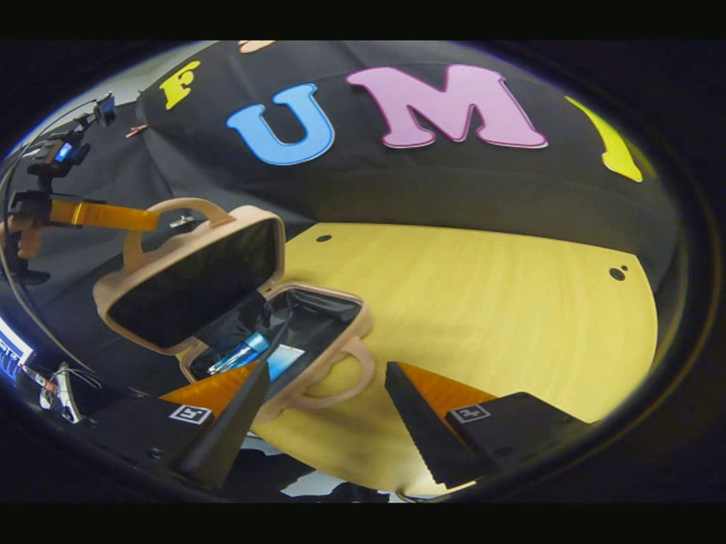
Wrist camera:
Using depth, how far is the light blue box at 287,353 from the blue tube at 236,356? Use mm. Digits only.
99
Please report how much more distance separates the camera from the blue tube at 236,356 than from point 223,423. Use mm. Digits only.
285
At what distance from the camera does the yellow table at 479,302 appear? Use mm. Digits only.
400
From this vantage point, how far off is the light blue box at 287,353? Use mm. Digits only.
367
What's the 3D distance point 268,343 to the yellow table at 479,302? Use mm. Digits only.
418
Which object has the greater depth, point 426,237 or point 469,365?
point 426,237
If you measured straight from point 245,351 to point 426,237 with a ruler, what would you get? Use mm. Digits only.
549
